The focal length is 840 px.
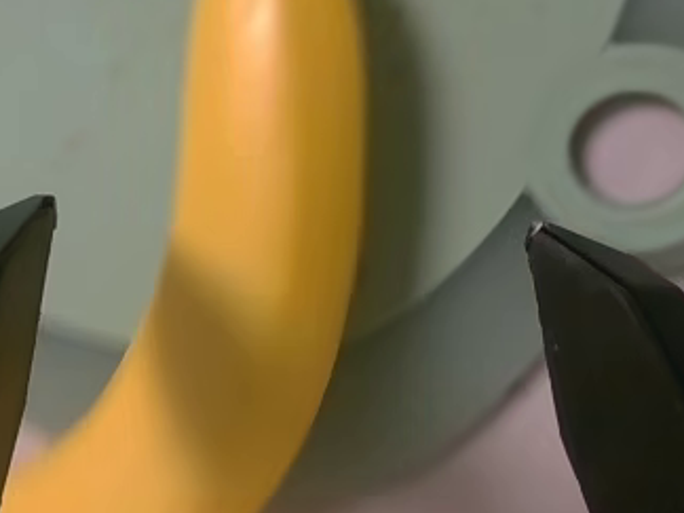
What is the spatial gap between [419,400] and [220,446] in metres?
0.04

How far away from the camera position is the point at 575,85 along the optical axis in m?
0.14

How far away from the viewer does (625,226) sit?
14.7cm

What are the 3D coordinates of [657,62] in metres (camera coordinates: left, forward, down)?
(-0.049, 0.138, -0.031)

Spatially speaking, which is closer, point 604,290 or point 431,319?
point 604,290

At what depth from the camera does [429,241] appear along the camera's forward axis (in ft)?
0.51

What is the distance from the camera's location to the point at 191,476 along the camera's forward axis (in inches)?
5.48

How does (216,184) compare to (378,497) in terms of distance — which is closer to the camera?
(216,184)

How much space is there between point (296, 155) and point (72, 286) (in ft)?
0.23

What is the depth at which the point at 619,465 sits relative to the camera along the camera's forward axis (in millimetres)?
102

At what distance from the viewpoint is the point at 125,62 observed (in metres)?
0.16

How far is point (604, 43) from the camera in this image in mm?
140

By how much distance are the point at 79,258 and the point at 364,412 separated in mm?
66

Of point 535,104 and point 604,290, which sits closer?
point 604,290

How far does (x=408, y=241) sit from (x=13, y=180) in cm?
8.3

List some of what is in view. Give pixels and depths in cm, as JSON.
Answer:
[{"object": "banana", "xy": [254, 235], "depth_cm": 12.9}]

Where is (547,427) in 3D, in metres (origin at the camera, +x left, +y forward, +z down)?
(-0.037, 0.161, 0.031)

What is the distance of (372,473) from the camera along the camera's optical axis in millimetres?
171
